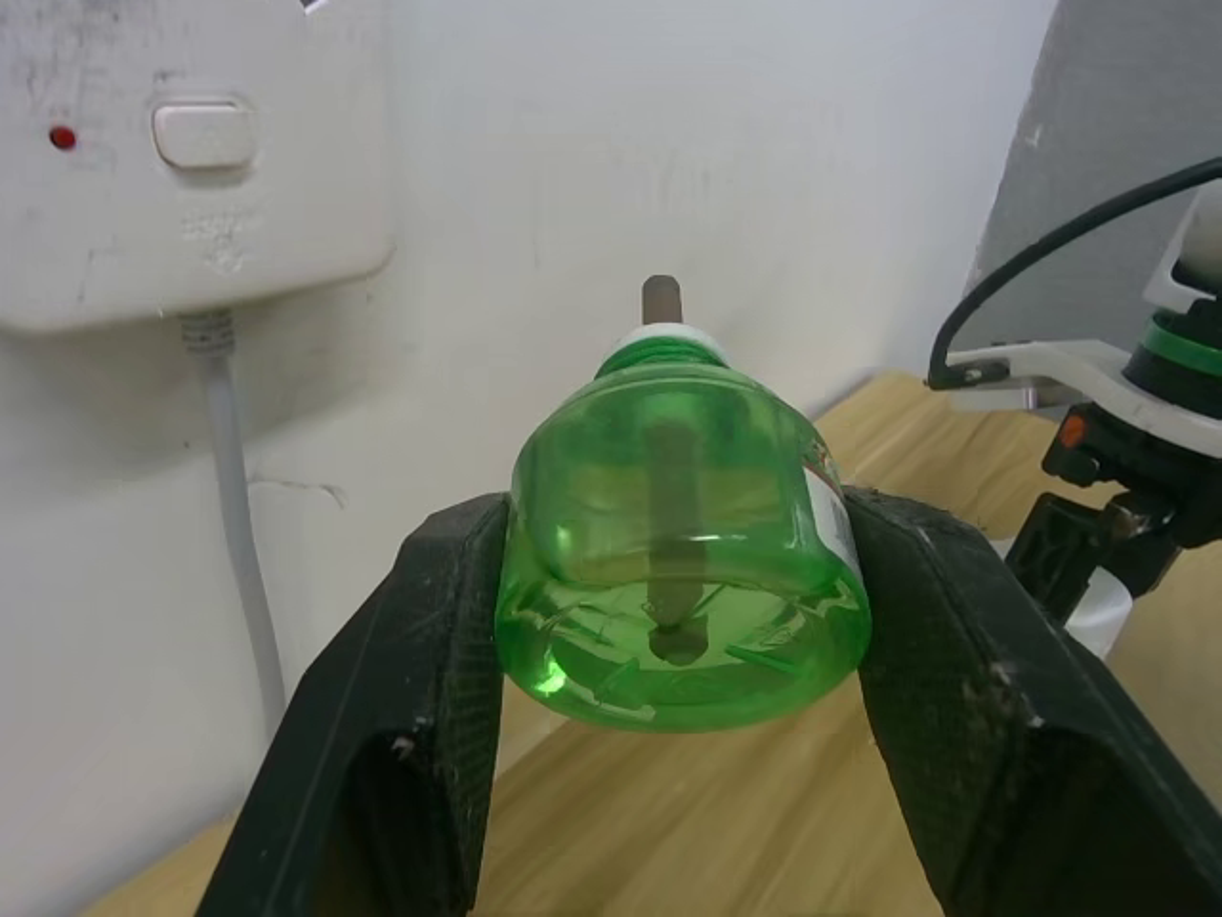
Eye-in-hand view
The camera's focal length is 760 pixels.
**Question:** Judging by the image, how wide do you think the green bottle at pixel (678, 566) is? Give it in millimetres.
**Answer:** 39 millimetres.

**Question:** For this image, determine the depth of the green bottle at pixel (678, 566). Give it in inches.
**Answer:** 3.0 inches.

